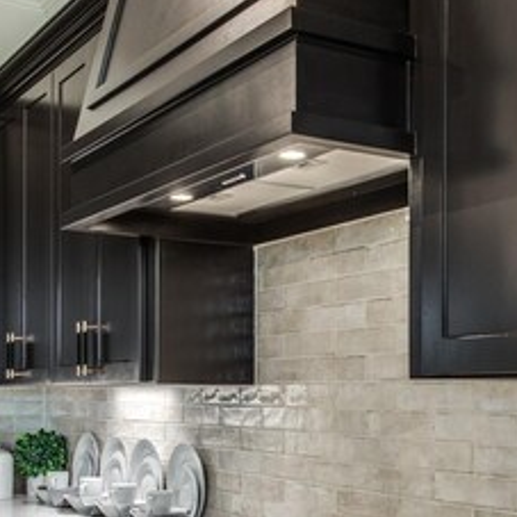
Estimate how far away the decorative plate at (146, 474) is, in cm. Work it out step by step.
Endpoints: (138, 439), (145, 500)
Real size ≈ 20.1 cm
Size in pixels = sqrt((145 - 138)^2 + (500 - 439)^2) = 61 px
Focal length ≈ 970 px
Distance from the camera = focal length * real size / size in pixels = 970 * 20.1 / 61 = 319.6 cm
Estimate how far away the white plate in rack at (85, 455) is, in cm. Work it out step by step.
Endpoints: (81, 433), (78, 485)
Real size ≈ 19.9 cm
Size in pixels = sqrt((81 - 78)^2 + (485 - 433)^2) = 52 px
Distance from the camera = focal length * real size / size in pixels = 970 * 19.9 / 52 = 371.2 cm
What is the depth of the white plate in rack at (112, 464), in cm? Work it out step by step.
Endpoints: (110, 436), (110, 490)
Real size ≈ 18.7 cm
Size in pixels = 490 - 436 = 54 px
Distance from the camera = focal length * real size / size in pixels = 970 * 18.7 / 54 = 335.9 cm
